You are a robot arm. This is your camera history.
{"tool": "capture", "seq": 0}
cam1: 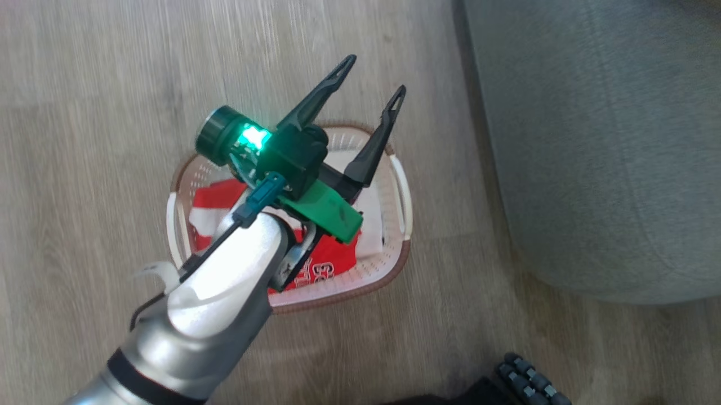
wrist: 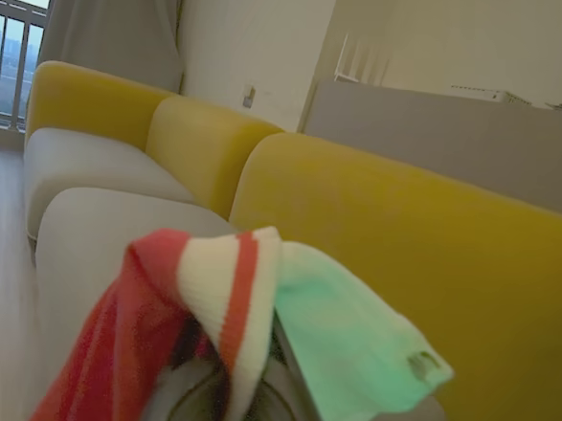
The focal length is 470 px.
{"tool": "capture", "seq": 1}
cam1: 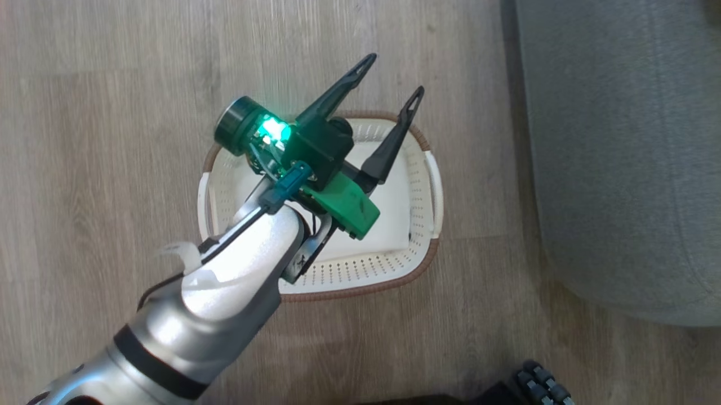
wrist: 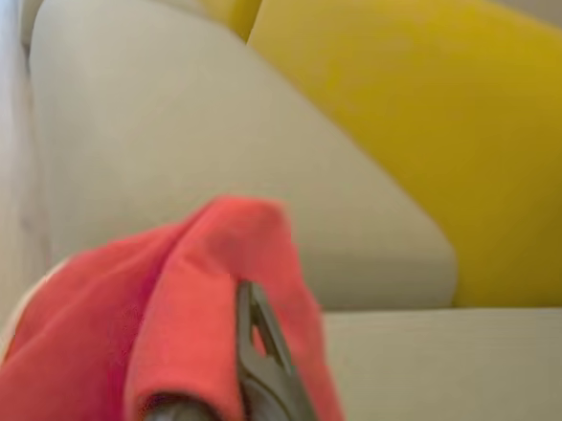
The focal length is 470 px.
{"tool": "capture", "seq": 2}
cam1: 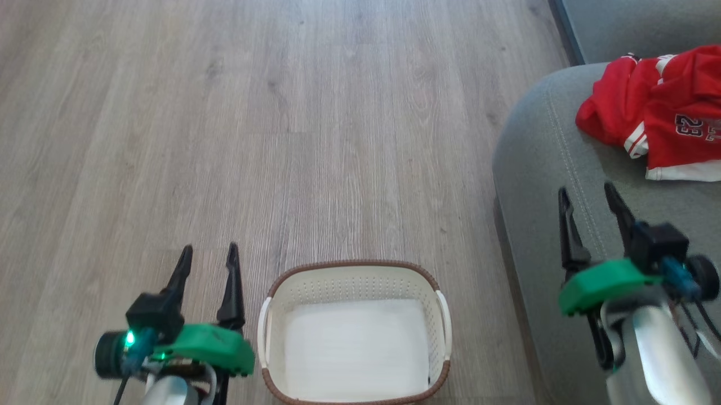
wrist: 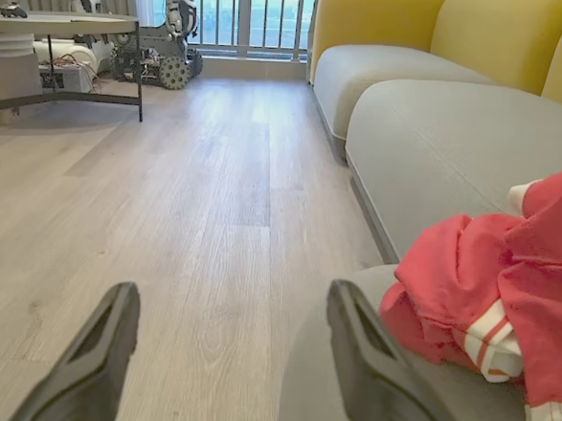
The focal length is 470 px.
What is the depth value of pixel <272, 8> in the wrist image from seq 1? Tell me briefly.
About 142 centimeters.

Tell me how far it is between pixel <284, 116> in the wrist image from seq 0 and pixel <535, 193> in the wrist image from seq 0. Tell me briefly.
I'd say 117 centimeters.

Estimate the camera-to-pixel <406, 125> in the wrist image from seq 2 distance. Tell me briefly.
The depth is 114 centimeters.

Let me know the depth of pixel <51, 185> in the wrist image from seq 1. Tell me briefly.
About 73 centimeters from the camera.

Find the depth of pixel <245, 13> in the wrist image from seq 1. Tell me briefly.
I'd say 155 centimeters.

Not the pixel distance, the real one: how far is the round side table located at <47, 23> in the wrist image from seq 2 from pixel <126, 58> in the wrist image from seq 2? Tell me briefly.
I'd say 133 centimeters.

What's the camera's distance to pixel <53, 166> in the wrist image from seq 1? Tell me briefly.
73 centimeters.

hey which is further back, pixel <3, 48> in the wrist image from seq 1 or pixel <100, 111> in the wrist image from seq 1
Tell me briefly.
I think pixel <3, 48> in the wrist image from seq 1.

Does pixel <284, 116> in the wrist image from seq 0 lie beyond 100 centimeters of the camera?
yes

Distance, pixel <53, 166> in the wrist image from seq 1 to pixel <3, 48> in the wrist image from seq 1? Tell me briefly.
108 centimeters

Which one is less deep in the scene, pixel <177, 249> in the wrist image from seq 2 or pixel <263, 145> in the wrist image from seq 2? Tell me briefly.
Pixel <177, 249> in the wrist image from seq 2 is closer to the camera.

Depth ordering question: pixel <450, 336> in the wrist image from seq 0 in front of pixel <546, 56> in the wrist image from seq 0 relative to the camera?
yes

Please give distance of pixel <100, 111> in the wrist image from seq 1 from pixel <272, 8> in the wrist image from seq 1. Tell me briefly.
approx 93 centimeters

